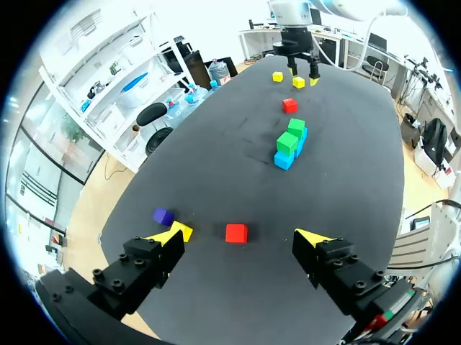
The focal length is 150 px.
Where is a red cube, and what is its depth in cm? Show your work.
Position in the image: (235, 231)
Opposite edges: (226, 233), (247, 233)
Apparent size = 247 − 226 = 21 px
Real size ≈ 3.4 cm
Depth = focal length × real size / apparent size = 150 × 3.4 / 21 = 24.3 cm
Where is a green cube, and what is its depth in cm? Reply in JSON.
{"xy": [287, 141], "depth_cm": 25.8}
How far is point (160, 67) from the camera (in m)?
1.357
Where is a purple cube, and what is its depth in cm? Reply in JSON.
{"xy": [162, 215], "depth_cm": 27.8}
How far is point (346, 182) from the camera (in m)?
0.250
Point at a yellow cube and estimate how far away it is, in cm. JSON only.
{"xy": [277, 75], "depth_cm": 45.0}
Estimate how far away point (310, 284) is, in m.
0.183
